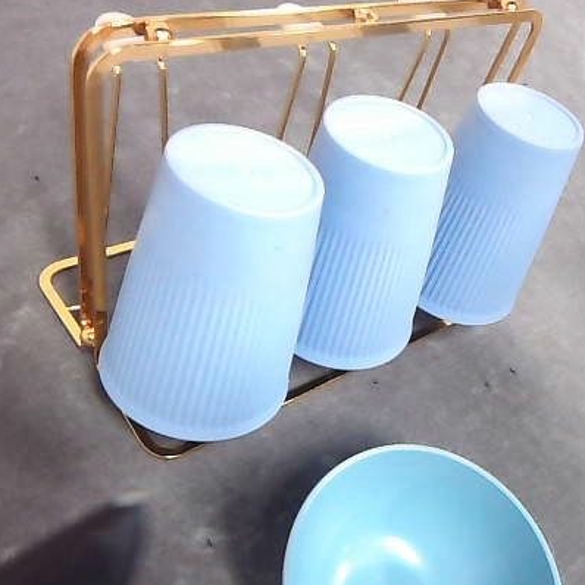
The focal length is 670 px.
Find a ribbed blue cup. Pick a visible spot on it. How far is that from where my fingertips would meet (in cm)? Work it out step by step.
Where the fingertips would meet: pixel (385, 508), depth ≈ 12.3 cm
Ribbed blue cup: pixel (197, 353), depth ≈ 25.4 cm
Forward = object depth − fingertip depth = 25.4 − 12.3 = 13.1 cm
Right of the fingertips ≈ -7.0 cm
Down from the fingertips ≈ -2.7 cm
Straight-line distance = √(forward² + right² + down²) = √(13.1² + (-7.0)² + (-2.7)²) = 15.1 cm
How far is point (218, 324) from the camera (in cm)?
24.6
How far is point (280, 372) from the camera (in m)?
0.284
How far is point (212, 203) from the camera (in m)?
0.220
